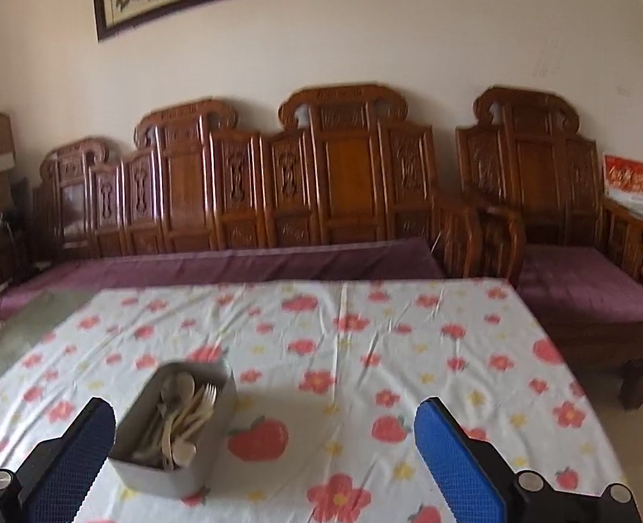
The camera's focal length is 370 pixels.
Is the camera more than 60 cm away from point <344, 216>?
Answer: Yep.
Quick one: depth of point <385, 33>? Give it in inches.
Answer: Approx. 51.9 in.
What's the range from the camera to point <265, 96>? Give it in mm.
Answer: Approx. 1460 mm.
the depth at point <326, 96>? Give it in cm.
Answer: Approx. 139.8 cm.
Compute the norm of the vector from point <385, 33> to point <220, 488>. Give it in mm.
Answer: Approx. 1592 mm.
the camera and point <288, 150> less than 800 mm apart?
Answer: Nope.
